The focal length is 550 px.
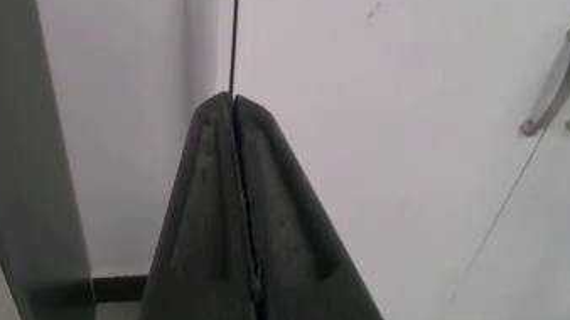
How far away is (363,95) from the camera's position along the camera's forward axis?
1.436ft

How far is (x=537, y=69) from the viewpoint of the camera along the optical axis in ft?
1.513

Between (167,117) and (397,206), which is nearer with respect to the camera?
(397,206)

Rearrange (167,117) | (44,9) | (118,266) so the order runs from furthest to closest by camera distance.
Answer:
(118,266) > (167,117) > (44,9)

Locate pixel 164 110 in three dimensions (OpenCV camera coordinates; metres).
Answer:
(-0.178, -0.073, 0.795)

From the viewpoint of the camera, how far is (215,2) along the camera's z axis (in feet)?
1.249

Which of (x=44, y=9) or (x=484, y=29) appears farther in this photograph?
(x=44, y=9)

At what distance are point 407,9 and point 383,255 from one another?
0.304m

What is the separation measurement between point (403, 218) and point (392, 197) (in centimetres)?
3.8

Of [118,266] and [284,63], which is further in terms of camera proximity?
[118,266]

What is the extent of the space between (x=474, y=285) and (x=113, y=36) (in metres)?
0.540

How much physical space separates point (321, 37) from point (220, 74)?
75 millimetres

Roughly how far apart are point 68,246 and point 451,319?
1.761ft

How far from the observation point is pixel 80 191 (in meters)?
0.871

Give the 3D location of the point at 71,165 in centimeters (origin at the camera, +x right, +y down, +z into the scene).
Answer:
(-33.6, 1.0, 82.9)

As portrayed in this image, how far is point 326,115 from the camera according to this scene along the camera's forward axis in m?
0.443

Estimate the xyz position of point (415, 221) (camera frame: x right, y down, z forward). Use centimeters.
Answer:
(12.6, 6.1, 58.1)

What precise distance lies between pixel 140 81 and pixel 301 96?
0.395 metres

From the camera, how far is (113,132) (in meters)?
0.803

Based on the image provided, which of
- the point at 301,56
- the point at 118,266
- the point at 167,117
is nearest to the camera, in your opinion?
the point at 301,56

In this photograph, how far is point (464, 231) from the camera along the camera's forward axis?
612 millimetres

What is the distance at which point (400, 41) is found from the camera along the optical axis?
1.336 feet

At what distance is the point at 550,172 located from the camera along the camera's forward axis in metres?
0.570
